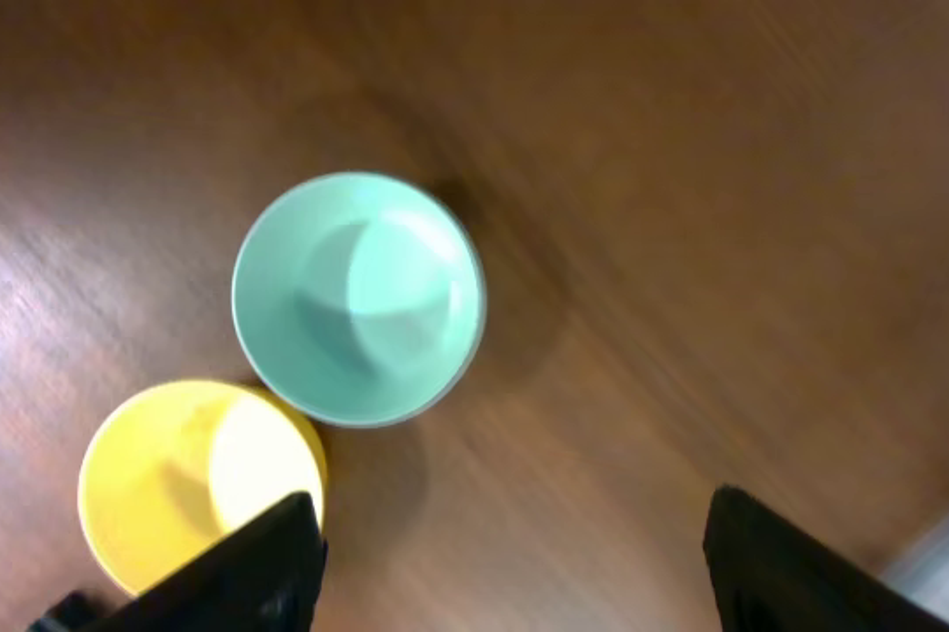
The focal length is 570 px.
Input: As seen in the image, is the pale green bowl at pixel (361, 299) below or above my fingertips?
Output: Above
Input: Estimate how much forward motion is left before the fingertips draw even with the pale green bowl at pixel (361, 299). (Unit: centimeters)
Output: 22 centimeters
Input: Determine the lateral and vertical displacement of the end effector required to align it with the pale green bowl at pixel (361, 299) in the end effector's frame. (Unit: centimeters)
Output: Left by 9 centimeters, down by 6 centimeters
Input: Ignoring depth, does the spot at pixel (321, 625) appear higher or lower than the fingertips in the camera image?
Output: Lower
